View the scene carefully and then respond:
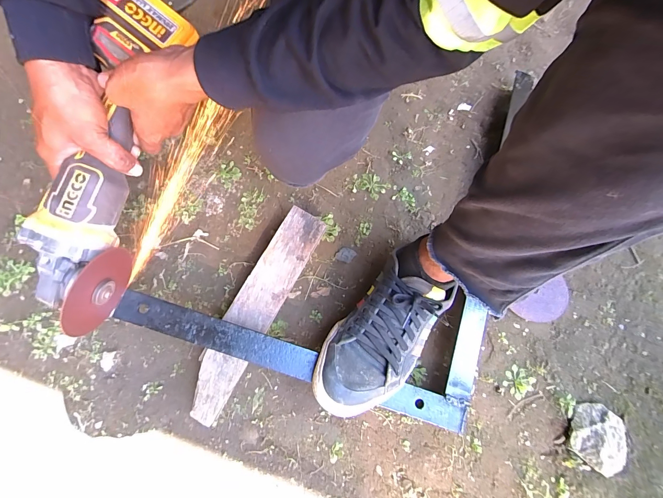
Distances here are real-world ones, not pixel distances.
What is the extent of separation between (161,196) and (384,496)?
20.05 inches

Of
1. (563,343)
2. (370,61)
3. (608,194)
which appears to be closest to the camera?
(608,194)

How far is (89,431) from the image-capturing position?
45.1 centimetres

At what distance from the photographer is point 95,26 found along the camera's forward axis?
327 mm

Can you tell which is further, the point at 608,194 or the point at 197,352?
the point at 197,352

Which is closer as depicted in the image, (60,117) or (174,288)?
(60,117)

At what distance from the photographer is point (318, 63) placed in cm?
25.6

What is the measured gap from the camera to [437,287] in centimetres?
37.8

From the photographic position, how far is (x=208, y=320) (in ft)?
1.328

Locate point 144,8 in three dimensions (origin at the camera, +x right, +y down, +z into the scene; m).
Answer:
(-0.198, -0.254, 0.331)

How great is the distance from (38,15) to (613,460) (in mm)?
796

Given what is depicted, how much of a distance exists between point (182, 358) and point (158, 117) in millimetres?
346

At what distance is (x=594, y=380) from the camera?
1.495 feet

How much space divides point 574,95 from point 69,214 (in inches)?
17.19

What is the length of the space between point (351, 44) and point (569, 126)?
6.40 inches

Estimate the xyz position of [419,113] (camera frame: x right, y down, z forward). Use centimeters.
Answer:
(16.7, -25.7, 59.3)

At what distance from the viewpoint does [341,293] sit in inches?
19.79

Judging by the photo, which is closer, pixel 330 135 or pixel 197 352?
pixel 330 135

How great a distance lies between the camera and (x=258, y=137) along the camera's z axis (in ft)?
1.217

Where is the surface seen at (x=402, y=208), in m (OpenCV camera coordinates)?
(0.123, -0.070, 0.542)

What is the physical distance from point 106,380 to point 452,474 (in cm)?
51.7

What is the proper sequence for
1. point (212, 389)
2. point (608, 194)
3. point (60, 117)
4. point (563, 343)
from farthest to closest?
1. point (563, 343)
2. point (212, 389)
3. point (60, 117)
4. point (608, 194)

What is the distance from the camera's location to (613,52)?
15.7 centimetres
